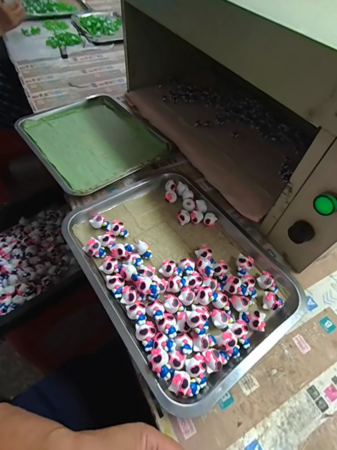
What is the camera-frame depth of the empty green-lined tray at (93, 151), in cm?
59.2
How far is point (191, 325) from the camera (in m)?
0.380
